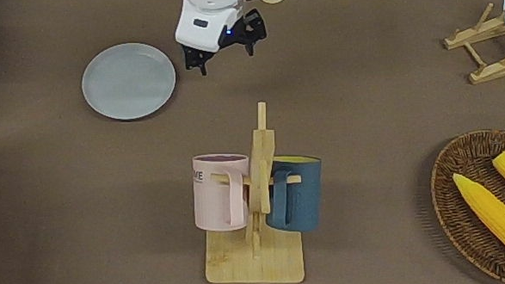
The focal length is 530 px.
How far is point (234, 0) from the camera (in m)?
0.761
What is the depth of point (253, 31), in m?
0.931
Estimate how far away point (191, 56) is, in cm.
88.6
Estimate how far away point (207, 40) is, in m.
0.760
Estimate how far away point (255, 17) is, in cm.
88.3
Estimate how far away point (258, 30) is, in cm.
90.9
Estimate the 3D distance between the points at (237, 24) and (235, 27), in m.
0.007
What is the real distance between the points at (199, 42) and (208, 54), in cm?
13.0
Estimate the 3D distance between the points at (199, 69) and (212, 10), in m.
0.200
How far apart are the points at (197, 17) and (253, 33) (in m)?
0.182
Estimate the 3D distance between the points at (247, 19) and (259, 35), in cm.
4.9
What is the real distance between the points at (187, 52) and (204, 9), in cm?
12.6
